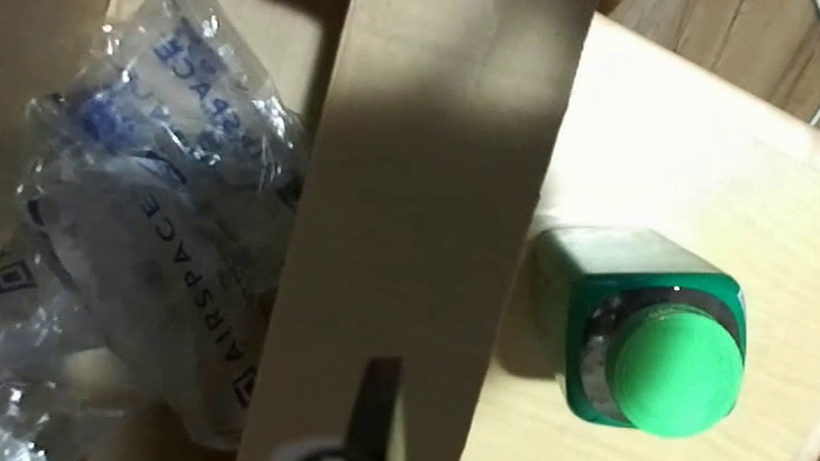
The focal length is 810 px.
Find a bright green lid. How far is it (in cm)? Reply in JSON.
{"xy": [672, 356], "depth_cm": 34.8}
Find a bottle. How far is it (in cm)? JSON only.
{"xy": [638, 308], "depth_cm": 36.5}
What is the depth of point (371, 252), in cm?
28.7
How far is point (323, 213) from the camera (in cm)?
28.8
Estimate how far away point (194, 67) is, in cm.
46.6
